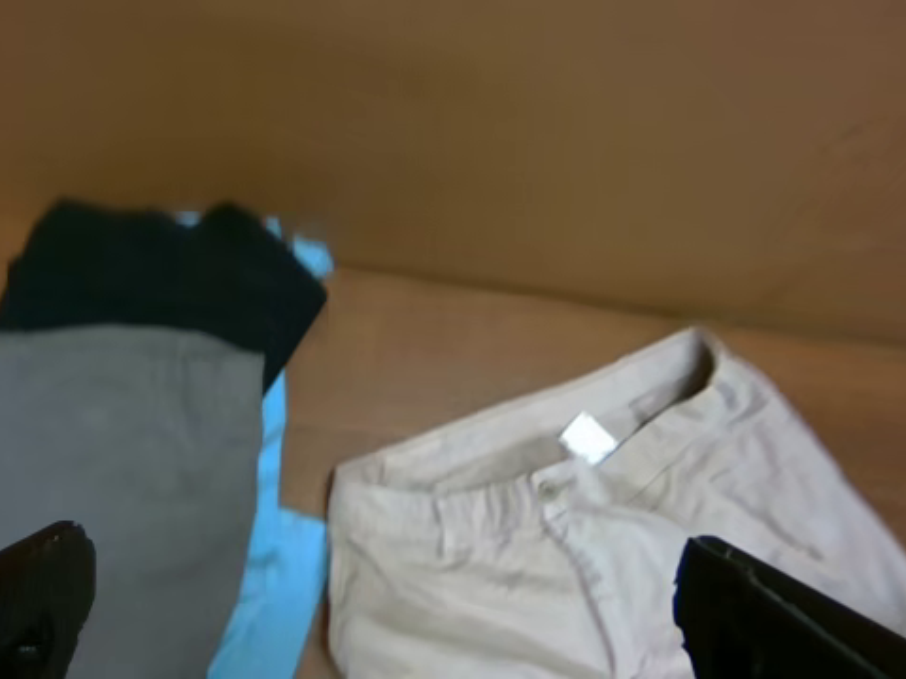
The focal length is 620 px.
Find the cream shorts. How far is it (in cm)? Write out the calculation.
Location: (510, 544)
Opposite edges: (330, 520), (858, 495)
Span in the image = sqrt((858 - 330)^2 + (520 - 495)^2) = 529 px
Real span: about 48.4 cm
Distance = focal length * real span / span in the image = 620 * 48.4 / 529 = 56.7 cm
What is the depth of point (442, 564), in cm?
50.4
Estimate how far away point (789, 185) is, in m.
0.461
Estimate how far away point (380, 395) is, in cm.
56.0
